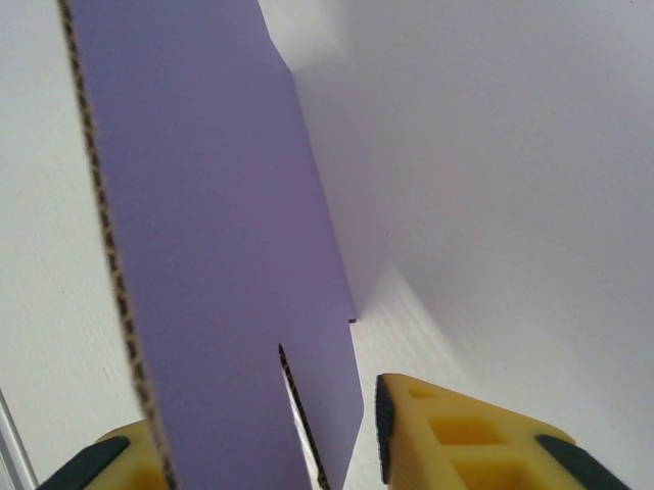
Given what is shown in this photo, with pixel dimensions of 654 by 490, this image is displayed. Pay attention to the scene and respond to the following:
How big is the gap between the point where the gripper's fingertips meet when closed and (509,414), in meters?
0.039

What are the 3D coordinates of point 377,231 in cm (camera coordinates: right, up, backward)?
(2.6, 0.7, -21.3)

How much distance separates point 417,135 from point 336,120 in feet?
0.151

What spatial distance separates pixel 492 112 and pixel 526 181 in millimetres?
39

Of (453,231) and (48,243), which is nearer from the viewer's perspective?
(453,231)

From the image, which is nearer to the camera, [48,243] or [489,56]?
[489,56]

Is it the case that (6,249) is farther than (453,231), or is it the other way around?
(6,249)

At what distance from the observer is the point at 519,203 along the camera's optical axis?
0.194 metres

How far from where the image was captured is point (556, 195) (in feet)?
0.623

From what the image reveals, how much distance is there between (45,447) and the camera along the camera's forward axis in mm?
265

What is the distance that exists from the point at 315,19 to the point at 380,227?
0.423 ft

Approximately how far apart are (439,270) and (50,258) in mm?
261

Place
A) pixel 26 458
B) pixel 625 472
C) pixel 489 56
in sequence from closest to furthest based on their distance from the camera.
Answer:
1. pixel 625 472
2. pixel 489 56
3. pixel 26 458

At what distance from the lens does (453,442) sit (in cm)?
7.2

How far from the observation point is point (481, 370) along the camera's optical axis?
193 mm

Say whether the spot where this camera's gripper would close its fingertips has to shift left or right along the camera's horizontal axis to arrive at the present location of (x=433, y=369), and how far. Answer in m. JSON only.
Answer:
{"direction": "right", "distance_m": 0.051}

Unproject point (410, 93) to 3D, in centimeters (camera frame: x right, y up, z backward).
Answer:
(4.3, 8.1, -21.3)

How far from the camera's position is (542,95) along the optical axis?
0.638 feet

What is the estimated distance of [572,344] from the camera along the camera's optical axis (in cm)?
18.3

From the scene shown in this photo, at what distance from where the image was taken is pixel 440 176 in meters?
0.206

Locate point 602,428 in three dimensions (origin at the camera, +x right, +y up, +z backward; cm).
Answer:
(12.3, -8.3, -17.7)

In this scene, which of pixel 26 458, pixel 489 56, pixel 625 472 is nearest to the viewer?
pixel 625 472

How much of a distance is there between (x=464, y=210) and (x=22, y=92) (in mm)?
327

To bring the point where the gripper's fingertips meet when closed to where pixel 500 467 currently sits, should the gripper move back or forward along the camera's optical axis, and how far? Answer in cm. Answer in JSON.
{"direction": "back", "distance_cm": 3.5}

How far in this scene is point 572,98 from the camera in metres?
0.191

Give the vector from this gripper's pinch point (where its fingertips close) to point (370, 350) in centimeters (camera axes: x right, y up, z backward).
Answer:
(2.1, -2.0, -11.6)

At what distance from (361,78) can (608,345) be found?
181 mm
